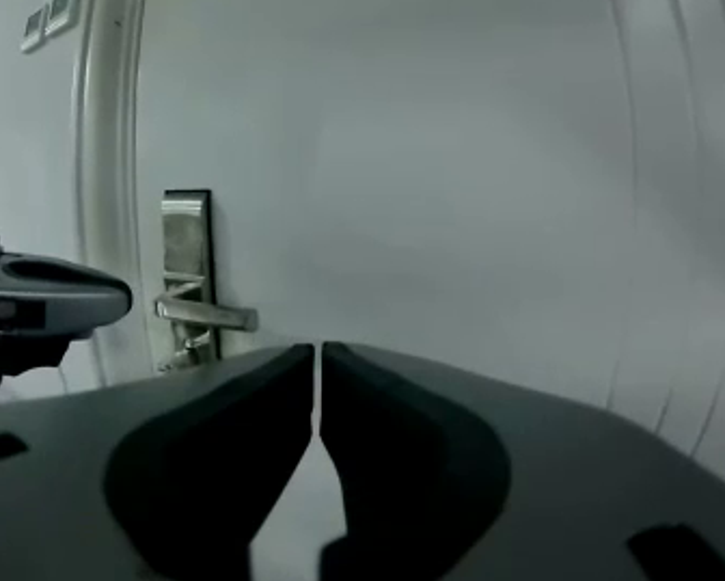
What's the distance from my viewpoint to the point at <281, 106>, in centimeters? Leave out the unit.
28.5

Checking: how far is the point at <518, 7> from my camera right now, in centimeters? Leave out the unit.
21.1

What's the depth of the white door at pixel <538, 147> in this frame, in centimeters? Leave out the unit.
25.3

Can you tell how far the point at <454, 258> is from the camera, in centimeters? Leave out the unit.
30.0

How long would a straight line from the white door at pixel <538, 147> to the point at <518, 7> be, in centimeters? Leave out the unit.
13.3

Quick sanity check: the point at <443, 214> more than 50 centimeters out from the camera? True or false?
false

